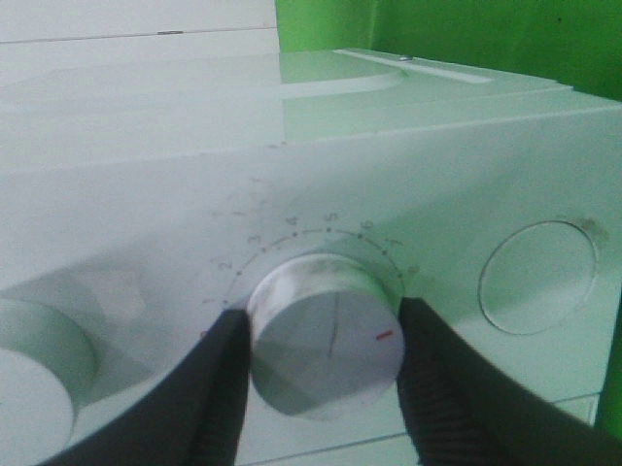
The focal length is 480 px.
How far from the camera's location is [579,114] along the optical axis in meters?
0.122

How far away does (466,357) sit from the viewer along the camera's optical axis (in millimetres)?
91

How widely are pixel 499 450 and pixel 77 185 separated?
3.68 inches

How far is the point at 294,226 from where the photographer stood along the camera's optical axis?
0.385 feet

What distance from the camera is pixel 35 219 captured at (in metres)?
0.107

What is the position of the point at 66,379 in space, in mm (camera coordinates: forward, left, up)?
(105, 52, -35)

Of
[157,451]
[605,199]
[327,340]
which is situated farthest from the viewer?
[605,199]

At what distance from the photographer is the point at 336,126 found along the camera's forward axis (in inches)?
4.75

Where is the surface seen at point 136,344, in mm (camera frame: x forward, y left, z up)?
(122, 44, -32)

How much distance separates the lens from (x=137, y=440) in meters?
0.067

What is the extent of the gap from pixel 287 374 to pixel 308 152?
5.1 centimetres

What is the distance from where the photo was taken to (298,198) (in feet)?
0.377

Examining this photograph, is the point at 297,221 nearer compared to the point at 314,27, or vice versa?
the point at 297,221

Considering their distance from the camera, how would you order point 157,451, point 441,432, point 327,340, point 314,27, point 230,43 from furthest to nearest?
point 230,43
point 314,27
point 327,340
point 441,432
point 157,451

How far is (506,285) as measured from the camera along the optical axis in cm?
13.4

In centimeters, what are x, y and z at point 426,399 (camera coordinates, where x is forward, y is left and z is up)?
(9.7, -2.3, -3.7)

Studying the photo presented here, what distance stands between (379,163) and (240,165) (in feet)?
0.107

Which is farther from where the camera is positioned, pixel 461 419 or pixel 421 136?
pixel 421 136

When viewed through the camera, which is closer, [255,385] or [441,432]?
[441,432]

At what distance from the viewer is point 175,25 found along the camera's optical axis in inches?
31.30

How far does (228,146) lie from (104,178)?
1.08 inches

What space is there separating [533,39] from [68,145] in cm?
17.4
